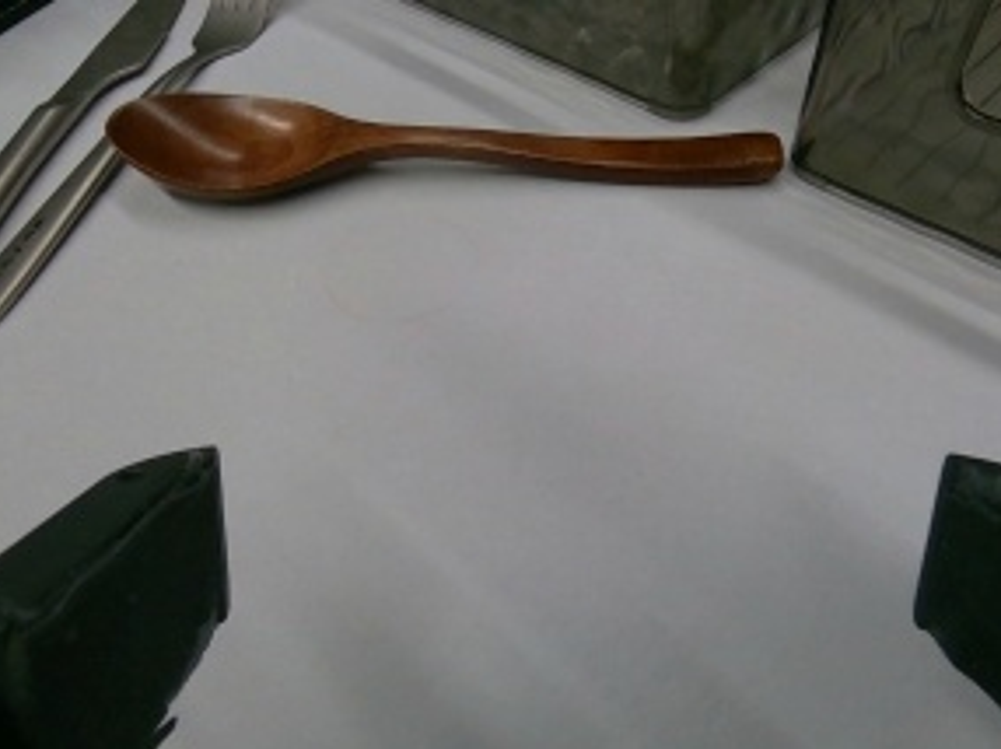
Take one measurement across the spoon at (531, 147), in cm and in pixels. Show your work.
Actual size ~ 17.6 cm
Endpoints: (120, 147), (782, 147)
Size in the image = 782 - 120 = 662 px
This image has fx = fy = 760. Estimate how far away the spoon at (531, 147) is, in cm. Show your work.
Depth = focal length * actual size / size in the image = 760 * 17.6 / 662 = 20.2 cm
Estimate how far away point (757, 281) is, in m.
0.178
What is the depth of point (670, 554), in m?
0.140
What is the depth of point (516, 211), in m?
0.200
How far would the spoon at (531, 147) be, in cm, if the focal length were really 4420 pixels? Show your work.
Depth = focal length * actual size / size in the image = 4420 * 17.6 / 662 = 117.5 cm
